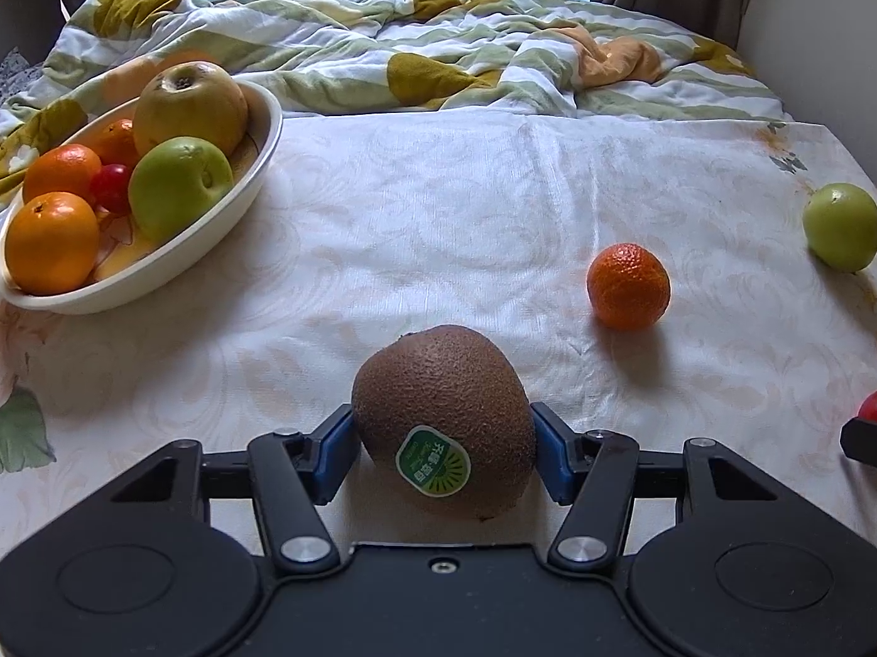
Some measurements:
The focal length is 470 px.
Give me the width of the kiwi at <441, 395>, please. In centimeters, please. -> I'd estimate 4.5 cm.
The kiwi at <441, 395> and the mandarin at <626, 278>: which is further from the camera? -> It would be the mandarin.
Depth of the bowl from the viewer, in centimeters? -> It's 16.8 cm away.
